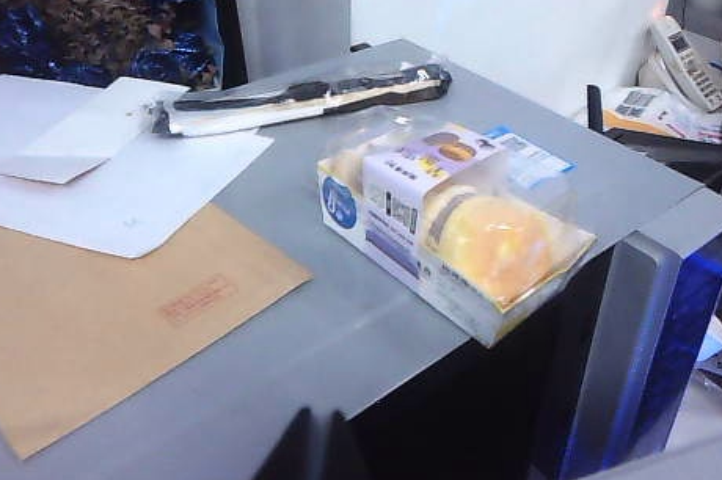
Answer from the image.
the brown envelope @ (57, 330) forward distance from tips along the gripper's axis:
17 cm.
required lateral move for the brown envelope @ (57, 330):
Left.
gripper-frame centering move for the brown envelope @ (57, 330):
14 cm to the left / 15 cm down.
